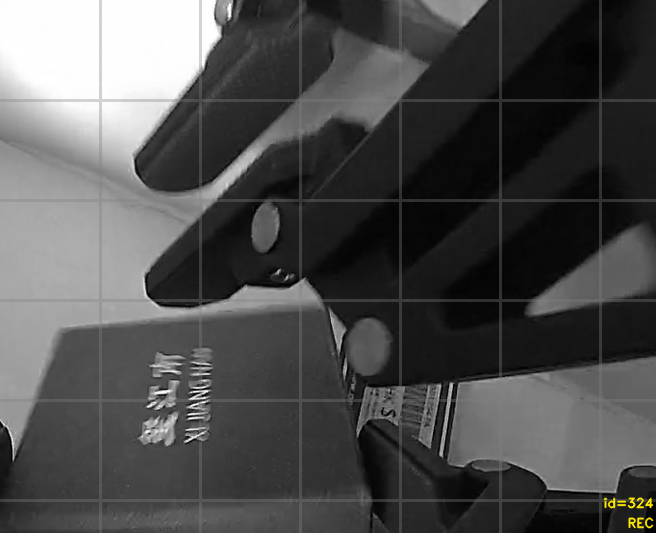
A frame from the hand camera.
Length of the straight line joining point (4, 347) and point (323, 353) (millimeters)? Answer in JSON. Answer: {"estimate_mm": 107}
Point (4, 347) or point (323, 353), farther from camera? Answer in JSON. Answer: {"estimate": "point (4, 347)"}
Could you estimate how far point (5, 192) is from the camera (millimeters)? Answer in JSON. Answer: {"estimate_mm": 215}
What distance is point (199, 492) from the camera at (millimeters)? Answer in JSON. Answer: {"estimate_mm": 108}
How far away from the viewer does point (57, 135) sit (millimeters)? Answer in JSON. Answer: {"estimate_mm": 228}
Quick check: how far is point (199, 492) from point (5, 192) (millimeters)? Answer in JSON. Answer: {"estimate_mm": 149}
